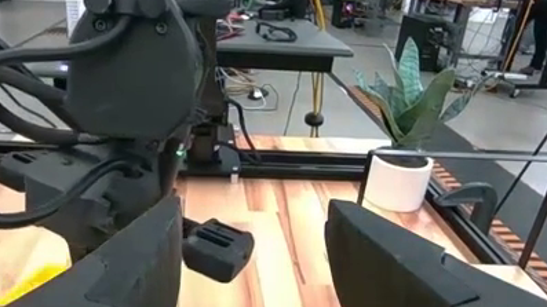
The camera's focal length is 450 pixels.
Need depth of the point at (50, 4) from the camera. About 5.110 meters
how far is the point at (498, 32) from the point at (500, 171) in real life About 2.089 meters
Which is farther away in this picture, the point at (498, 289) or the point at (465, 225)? The point at (465, 225)
